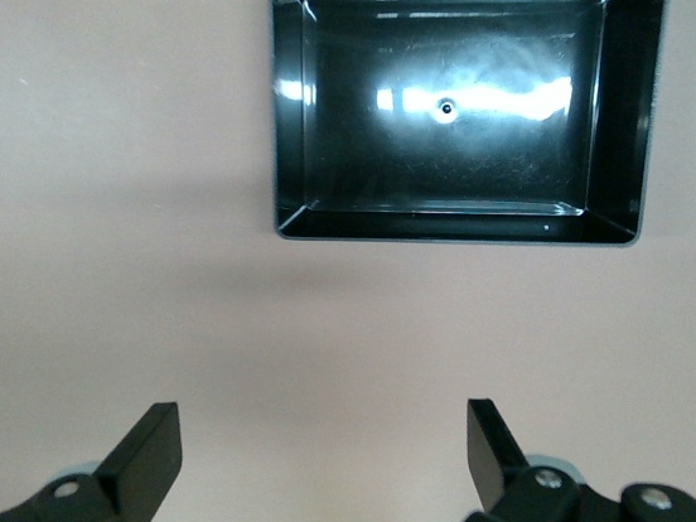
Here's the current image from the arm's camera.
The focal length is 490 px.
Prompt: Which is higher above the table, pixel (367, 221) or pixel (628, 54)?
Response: pixel (628, 54)

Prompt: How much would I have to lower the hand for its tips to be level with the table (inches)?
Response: 14.9 inches

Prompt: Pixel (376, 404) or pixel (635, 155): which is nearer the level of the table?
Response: pixel (376, 404)

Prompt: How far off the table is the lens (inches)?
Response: 20.7 inches

